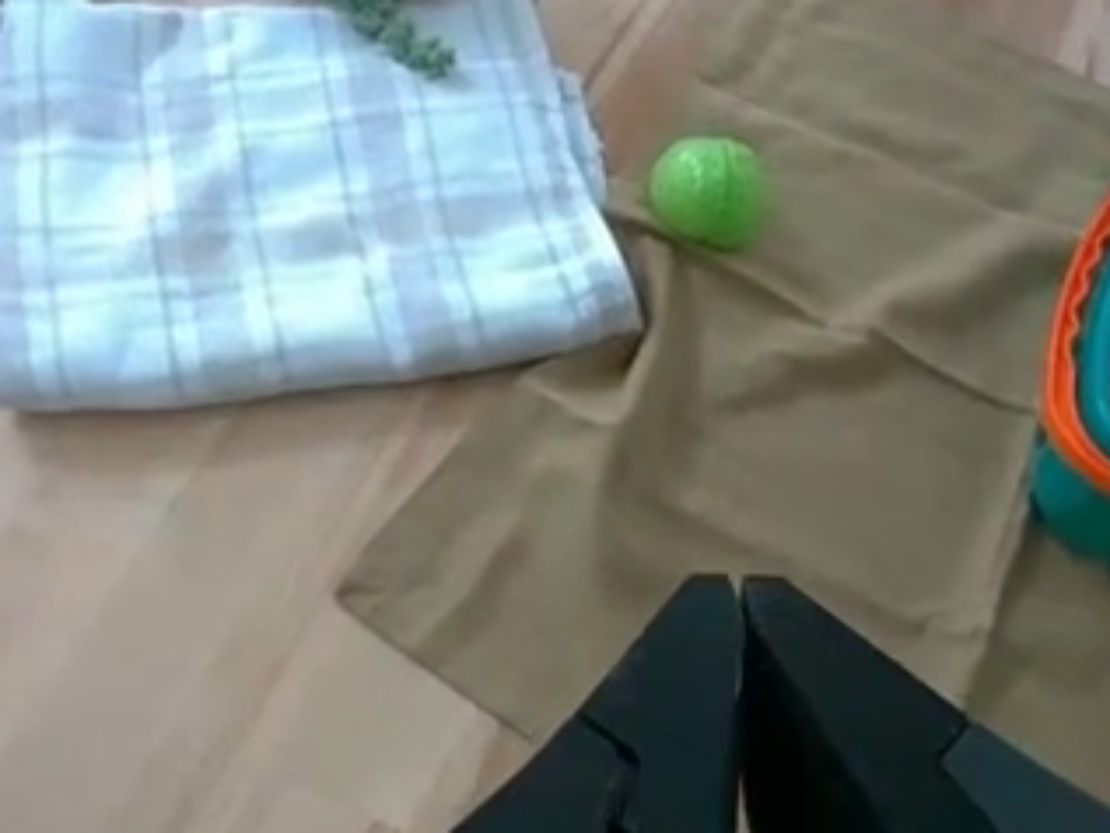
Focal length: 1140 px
In terms of actual physical length, which is longer, the white towel at [281, 218] or the small lime-green ball?
the white towel
Which direction, right or left, would a robot push the white towel at [281, 218] to get it to the small lime-green ball?
right
Which horizontal direction in the frame leads the tan cloth at [796, 442] to the white towel at [281, 218]?
left
The tan cloth at [796, 442] stays where it is. Does the small lime-green ball need to move up or down in the image to get there?
down
Which direction in the image, down or up, should the white towel at [281, 218] be moved toward the tan cloth at [796, 442]?
down
